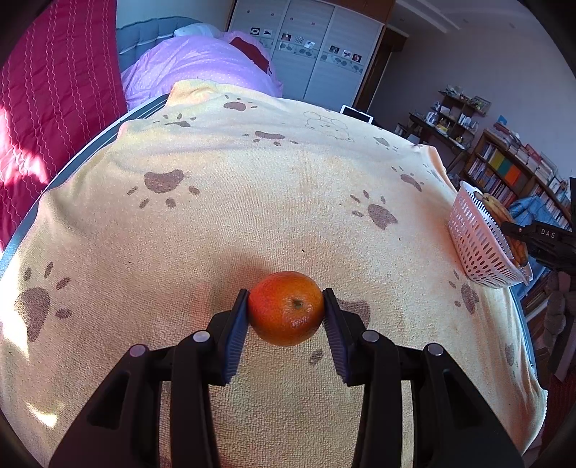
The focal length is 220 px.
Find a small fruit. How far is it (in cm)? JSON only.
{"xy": [287, 302], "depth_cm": 9.8}
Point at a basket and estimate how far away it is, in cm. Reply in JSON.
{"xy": [475, 223], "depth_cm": 19.9}
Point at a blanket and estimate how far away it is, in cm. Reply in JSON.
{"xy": [234, 185], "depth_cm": 20.7}
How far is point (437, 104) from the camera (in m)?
2.159
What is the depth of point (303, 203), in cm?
21.6
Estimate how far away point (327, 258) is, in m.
0.178
